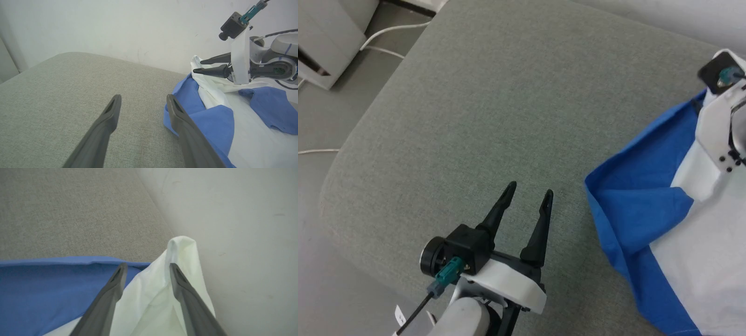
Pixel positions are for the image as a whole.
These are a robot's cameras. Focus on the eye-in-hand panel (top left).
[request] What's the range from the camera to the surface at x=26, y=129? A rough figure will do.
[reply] 7 inches
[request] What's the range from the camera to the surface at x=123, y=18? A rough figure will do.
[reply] 20 inches
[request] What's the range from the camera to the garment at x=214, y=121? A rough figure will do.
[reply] 7 inches
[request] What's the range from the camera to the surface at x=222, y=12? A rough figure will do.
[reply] 17 inches
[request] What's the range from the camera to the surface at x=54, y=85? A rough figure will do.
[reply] 10 inches
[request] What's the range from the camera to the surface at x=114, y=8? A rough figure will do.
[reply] 19 inches
